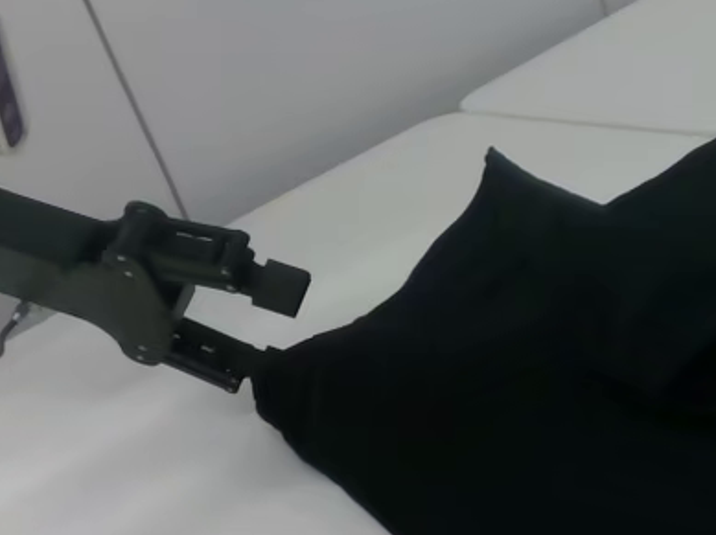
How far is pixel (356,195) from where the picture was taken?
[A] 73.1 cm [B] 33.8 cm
[A]
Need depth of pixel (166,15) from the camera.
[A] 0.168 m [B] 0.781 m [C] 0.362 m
[B]
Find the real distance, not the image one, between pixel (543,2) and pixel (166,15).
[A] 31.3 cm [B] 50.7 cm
[A]
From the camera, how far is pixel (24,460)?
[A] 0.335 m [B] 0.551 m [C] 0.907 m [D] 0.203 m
[B]
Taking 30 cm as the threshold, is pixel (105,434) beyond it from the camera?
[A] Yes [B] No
[A]
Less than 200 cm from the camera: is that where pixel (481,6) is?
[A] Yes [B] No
[A]
